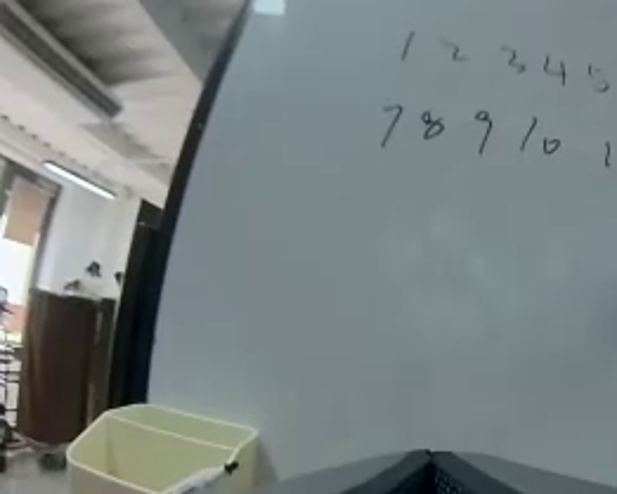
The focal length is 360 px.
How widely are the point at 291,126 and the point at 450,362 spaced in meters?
0.275

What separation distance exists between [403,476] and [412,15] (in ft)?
1.532

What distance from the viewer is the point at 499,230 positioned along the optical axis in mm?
293

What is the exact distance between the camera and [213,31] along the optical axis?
2446mm

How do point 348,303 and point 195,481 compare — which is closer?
point 195,481

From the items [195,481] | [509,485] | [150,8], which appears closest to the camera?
[509,485]

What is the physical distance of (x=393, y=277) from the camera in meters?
0.303

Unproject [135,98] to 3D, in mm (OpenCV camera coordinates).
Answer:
(-1651, -1363, 3301)

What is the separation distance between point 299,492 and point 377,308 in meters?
0.227

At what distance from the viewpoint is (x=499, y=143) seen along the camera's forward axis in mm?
317

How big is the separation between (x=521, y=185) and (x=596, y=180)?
91 millimetres

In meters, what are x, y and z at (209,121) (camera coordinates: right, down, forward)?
(-0.109, -0.132, 0.388)

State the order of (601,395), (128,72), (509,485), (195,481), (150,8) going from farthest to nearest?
1. (128,72)
2. (150,8)
3. (601,395)
4. (195,481)
5. (509,485)

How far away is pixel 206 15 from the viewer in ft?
7.517

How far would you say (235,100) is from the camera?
390 millimetres

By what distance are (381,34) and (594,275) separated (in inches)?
13.99

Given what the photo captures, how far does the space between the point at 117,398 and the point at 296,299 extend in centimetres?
19.2

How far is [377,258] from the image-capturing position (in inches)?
12.23

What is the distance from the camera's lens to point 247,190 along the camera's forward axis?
355 mm

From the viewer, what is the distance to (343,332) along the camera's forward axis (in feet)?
0.983

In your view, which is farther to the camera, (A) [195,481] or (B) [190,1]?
(B) [190,1]

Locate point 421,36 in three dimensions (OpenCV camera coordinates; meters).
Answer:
(0.117, -0.248, 0.371)
